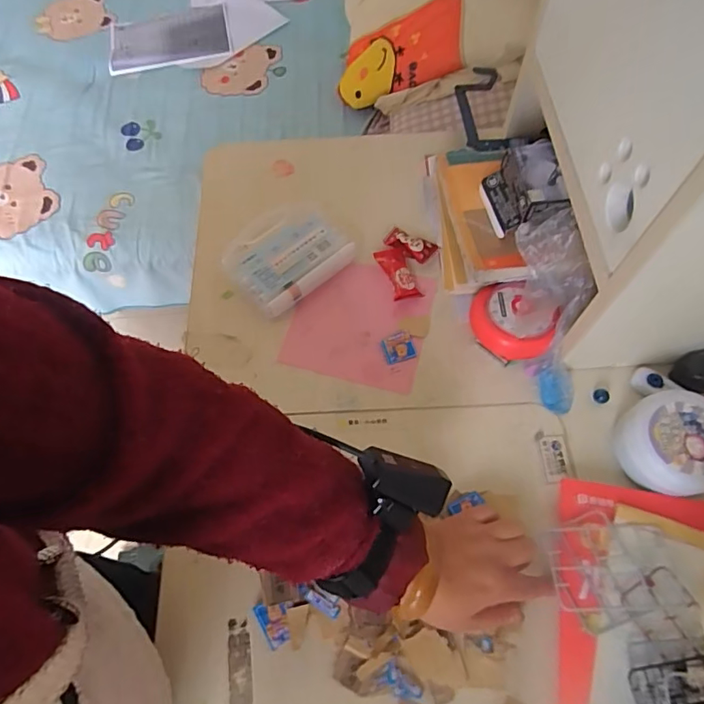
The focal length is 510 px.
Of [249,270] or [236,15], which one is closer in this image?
[249,270]

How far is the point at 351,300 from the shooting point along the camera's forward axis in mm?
586

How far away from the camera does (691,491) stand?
45.4 cm

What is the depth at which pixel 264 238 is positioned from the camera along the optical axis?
1.972ft

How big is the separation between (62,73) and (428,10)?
0.845 meters

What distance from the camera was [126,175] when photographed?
1059 millimetres

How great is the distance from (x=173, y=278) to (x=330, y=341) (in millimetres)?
596

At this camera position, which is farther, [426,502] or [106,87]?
[106,87]

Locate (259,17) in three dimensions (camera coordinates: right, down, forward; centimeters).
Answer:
(-23.7, -85.2, 127.3)

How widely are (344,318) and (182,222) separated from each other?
0.602 m

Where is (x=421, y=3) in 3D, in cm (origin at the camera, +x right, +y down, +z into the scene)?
(14.2, -71.6, 103.0)

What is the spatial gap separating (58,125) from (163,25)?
0.384 meters

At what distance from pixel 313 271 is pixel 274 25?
100.4 cm

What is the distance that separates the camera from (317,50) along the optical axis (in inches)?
47.67

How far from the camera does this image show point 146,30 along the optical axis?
4.095 ft

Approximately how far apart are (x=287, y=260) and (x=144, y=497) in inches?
14.71

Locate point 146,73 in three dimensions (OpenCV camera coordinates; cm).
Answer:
(-48.1, -65.0, 116.7)

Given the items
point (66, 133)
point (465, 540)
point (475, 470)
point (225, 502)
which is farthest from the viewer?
point (66, 133)

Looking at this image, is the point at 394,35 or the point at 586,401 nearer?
the point at 586,401

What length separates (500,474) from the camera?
0.505 meters

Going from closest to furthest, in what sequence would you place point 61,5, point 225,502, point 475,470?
point 225,502, point 475,470, point 61,5

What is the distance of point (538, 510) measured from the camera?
19.18 inches

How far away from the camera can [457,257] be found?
57.0 centimetres
